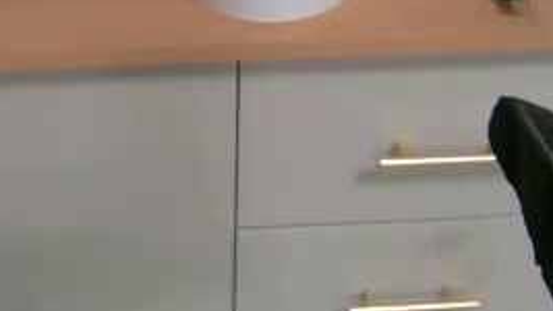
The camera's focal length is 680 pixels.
From the lens, point (x=150, y=79) is about 0.533 m away.
Going straight from point (x=417, y=79) to point (x=303, y=299) covers 0.311 m.
Point (x=417, y=79) lies at roughly 0.575 m from the camera.
Looking through the camera, point (x=303, y=299) is about 0.774 m away.
